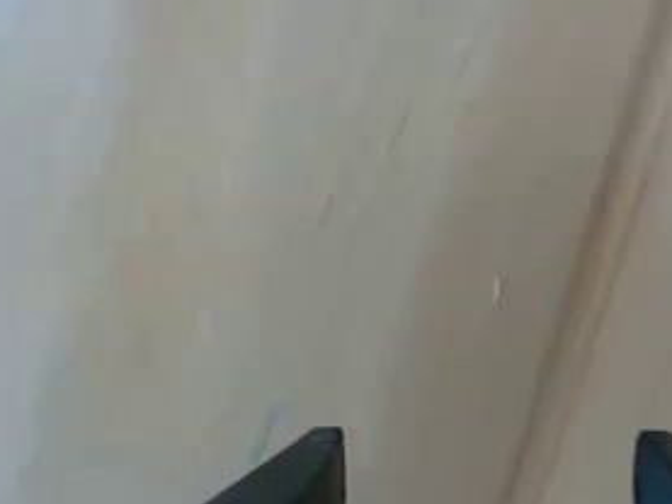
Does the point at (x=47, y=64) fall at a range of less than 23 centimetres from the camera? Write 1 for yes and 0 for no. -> 1
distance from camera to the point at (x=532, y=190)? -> approximately 15.4 centimetres
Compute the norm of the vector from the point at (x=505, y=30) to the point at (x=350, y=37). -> approximately 3.1 centimetres
